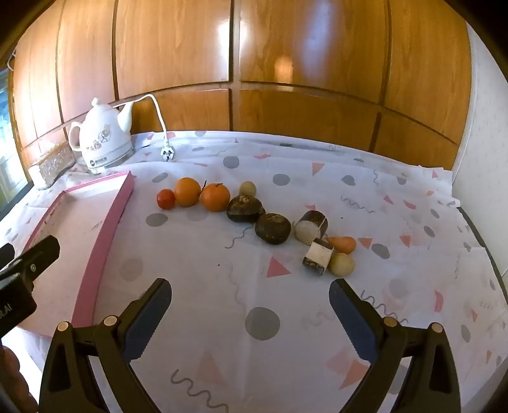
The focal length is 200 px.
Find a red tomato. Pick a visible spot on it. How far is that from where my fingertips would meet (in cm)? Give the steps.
Where the fingertips would meet: at (251, 275), depth ≈ 12.9 cm
Red tomato: at (166, 199), depth ≈ 24.8 cm
Ahead = object depth - fingertip depth = 24.8 - 12.9 = 11.9 cm
Right of the fingertips ≈ -11.5 cm
Down from the fingertips ≈ -6.6 cm
Straight-line distance = √(ahead² + right² + down²) = √(11.9² + (-11.5)² + (-6.6)²) = 17.8 cm
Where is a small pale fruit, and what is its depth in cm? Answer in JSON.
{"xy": [248, 188], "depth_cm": 28.1}
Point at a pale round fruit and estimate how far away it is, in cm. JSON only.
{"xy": [341, 264], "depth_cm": 18.0}
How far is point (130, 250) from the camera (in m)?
0.20
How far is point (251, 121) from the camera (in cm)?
45.0
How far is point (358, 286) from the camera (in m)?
0.18
